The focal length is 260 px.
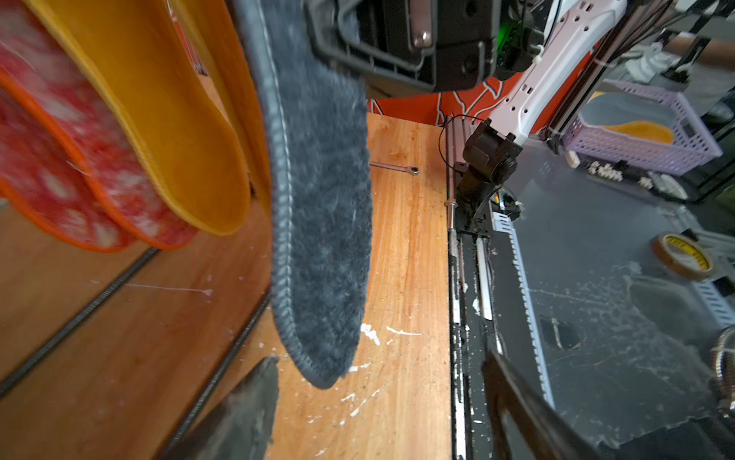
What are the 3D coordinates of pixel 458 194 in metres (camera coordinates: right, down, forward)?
(0.178, -0.052, 0.531)

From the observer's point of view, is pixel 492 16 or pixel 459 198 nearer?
pixel 492 16

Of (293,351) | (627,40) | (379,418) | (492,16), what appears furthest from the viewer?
(627,40)

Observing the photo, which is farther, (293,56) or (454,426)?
(454,426)

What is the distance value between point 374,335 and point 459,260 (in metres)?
0.195

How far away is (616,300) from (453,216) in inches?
11.65

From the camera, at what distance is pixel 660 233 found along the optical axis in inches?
20.67

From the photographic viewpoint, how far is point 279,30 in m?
0.077

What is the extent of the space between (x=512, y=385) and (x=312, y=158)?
3.68 inches

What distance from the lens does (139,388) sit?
0.940 feet

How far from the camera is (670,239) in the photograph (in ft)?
1.706

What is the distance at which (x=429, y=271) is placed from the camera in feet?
1.388

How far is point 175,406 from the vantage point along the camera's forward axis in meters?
0.281

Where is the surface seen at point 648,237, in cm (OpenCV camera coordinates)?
(57.7, 3.0, 53.6)

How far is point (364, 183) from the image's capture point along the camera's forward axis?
13.5cm

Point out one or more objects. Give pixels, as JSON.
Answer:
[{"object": "red-pink insoles", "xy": [79, 159]}]

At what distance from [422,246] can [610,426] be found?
1.035ft

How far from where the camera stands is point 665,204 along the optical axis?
0.613 meters
